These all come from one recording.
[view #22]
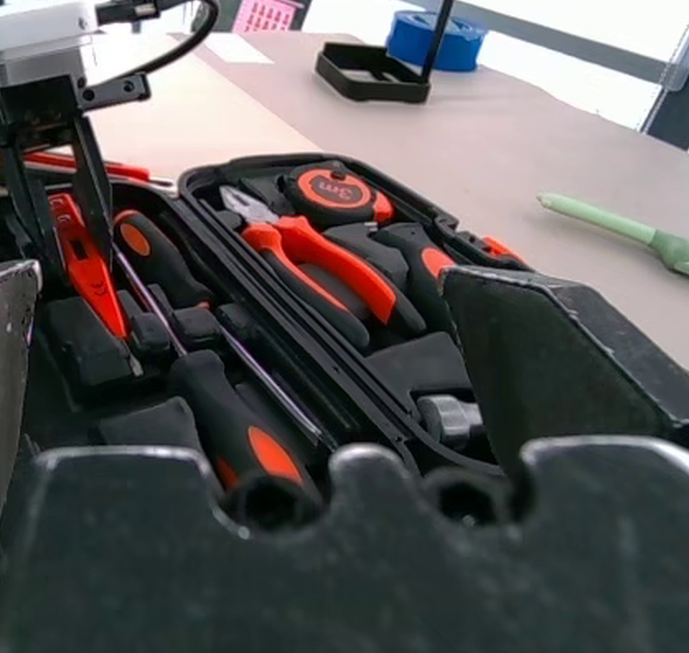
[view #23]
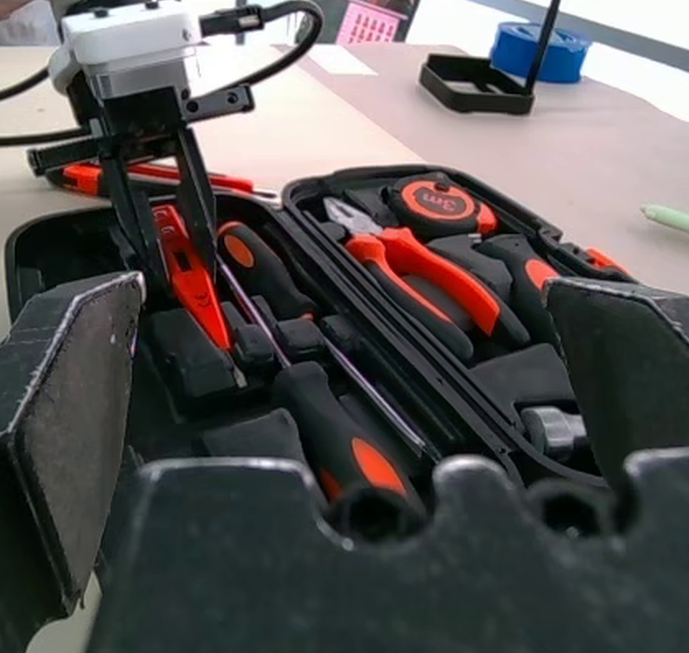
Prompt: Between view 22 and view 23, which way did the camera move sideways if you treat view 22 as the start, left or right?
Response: left

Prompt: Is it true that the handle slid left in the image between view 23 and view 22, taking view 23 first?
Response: yes

